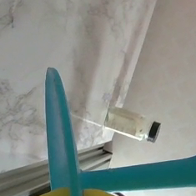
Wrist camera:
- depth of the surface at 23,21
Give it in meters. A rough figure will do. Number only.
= 0.30
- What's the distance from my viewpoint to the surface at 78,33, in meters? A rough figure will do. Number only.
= 0.43
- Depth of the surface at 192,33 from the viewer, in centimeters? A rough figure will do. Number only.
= 79
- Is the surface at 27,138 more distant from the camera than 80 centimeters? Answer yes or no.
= No.
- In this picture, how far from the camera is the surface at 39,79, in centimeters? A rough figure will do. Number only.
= 37
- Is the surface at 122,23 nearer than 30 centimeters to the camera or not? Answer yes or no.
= No.
